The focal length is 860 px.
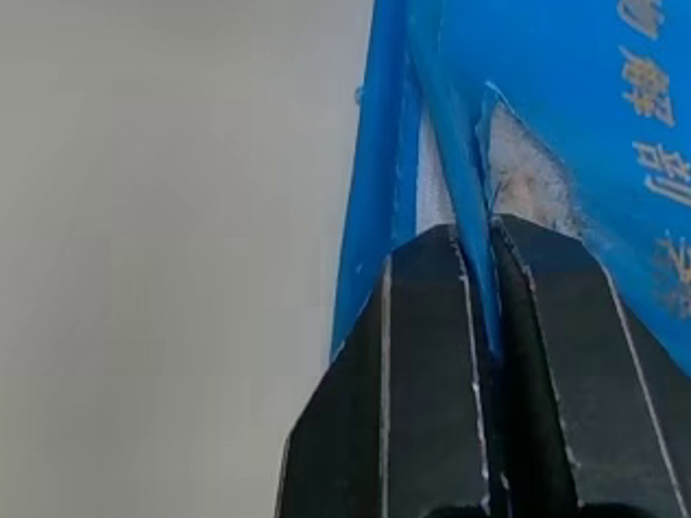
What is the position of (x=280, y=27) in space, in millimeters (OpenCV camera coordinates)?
(-9, -31, 113)

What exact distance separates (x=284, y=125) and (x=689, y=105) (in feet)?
0.25

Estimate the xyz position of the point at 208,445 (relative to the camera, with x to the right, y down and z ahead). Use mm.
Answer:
(-13, 18, 88)

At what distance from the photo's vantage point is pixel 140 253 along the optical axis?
93 mm

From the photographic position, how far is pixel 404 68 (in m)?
0.12

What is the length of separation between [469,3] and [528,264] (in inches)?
2.20

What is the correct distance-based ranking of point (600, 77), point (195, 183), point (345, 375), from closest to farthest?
point (345, 375)
point (195, 183)
point (600, 77)

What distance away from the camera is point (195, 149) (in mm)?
101

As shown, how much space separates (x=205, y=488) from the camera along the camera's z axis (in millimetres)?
86

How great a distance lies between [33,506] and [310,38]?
67 mm

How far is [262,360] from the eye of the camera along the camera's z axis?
0.308 ft

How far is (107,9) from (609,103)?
0.07 m

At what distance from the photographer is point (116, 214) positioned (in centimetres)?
9.3

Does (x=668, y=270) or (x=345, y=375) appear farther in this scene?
(x=668, y=270)

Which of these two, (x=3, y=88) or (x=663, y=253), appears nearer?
(x=3, y=88)

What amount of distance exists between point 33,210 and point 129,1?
31 mm

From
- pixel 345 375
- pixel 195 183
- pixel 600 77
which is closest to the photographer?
pixel 345 375

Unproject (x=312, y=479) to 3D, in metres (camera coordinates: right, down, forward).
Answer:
(-0.002, 0.016, 0.066)

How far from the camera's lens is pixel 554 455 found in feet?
0.20

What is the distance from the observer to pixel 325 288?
3.97 inches

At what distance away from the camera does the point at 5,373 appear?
82 millimetres

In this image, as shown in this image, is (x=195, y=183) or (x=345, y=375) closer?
(x=345, y=375)

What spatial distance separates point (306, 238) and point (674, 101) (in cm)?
7.5
